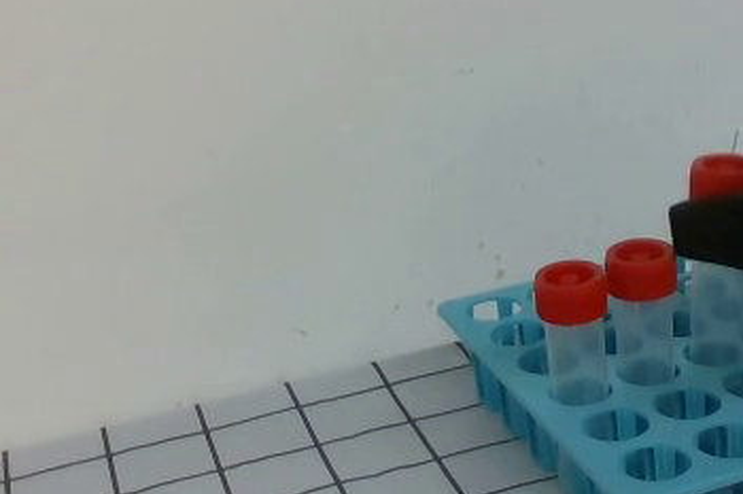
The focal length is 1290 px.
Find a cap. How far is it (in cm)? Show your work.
Location: (569, 287)
Opposite edges: (536, 293), (606, 293)
Span in pixels = 606 - 536 = 70 px
Real span ≈ 2.8 cm
Distance = focal length · real span / span in pixels = 1290 · 2.8 / 70 = 51.6 cm
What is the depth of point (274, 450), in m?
0.626
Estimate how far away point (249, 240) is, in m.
0.656
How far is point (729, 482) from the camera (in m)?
0.475
